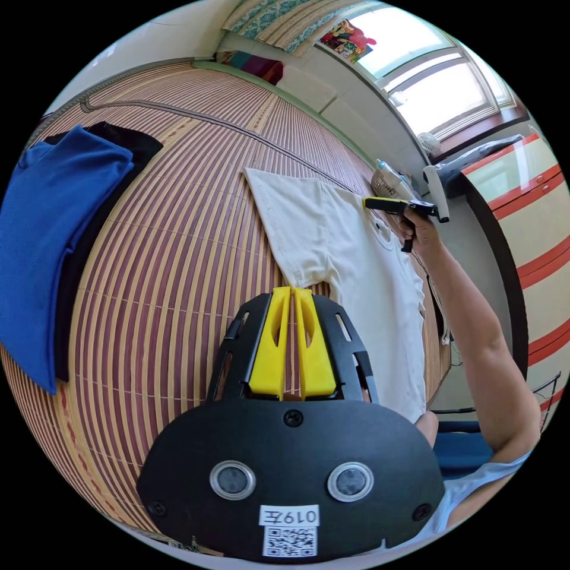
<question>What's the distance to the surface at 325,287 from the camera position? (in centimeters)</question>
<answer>24.7 centimeters, roughly.</answer>
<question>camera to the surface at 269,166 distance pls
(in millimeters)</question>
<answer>275 millimeters from the camera.</answer>
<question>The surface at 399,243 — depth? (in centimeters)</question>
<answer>56.1 centimeters, roughly.</answer>
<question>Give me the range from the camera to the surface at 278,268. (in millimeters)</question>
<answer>The camera is 214 millimeters from the surface at 278,268.</answer>
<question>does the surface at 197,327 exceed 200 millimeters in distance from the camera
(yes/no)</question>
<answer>no</answer>
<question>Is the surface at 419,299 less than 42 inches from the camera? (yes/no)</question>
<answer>yes</answer>
